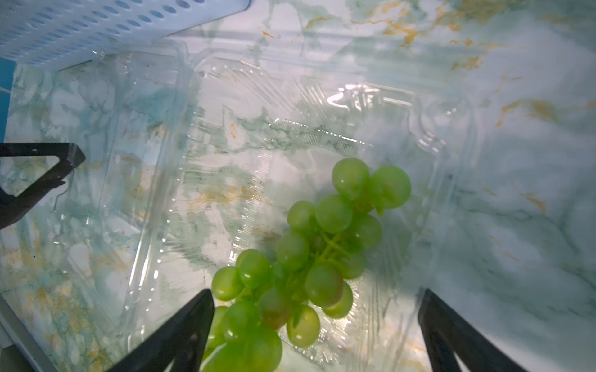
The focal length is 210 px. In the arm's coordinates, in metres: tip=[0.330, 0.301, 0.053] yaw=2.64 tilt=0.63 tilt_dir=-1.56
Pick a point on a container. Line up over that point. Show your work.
Container: pixel (234, 129)
Going straight down, the gripper lands at: (310, 300)
Offset right in the image ≈ -0.078 m
Offset up in the image ≈ 0.094 m
Image right, in the arm's axes = (cos(yaw), sin(yaw)) = (cos(2.64), sin(2.64)) = (-0.877, 0.481)
Image up, in the arm's axes = (-sin(yaw), cos(yaw)) = (-0.481, -0.877)
Move = offset right · image right + offset up · image up = -0.078 · (-0.877, 0.481) + 0.094 · (-0.481, -0.877) = (0.023, -0.120) m
Target = tip + move = (0.330, 0.301) + (0.023, -0.120) = (0.353, 0.181) m
Length of the move = √(0.023² + (-0.120)²) = 0.122 m
Lined up before the move (within 0.02 m)? 0.122 ≥ 0.02, so no
